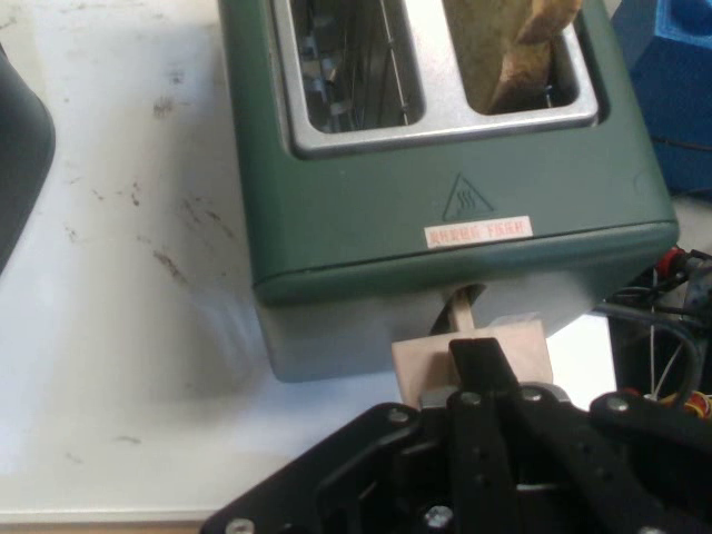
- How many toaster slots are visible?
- There are two slots visible.
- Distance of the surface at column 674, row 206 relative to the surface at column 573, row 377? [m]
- ~0.770m
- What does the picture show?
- A black robotic gripper is at the lever of a green toaster on a white table, with bread in one of the slots.
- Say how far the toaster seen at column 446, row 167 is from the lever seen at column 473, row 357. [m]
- ~0.057m
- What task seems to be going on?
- Operating the toaster's lever
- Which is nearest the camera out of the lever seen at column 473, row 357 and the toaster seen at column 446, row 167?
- the lever
